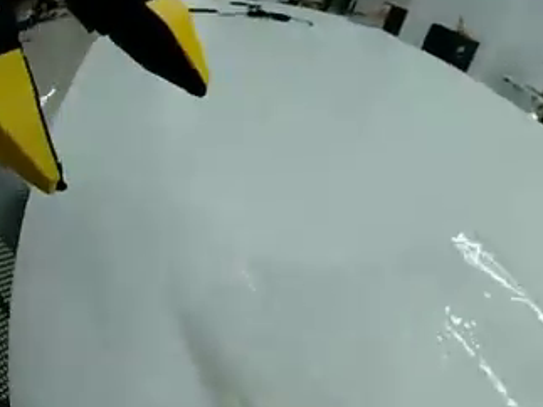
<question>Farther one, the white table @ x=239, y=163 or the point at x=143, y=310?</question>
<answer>white table @ x=239, y=163</answer>
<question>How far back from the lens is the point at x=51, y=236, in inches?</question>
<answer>7.7</answer>
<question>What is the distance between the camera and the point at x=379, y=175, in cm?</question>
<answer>31.9</answer>
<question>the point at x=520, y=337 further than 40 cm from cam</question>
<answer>no</answer>
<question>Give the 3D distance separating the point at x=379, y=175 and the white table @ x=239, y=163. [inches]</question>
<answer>5.1</answer>
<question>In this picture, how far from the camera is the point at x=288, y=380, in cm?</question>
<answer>15.0</answer>
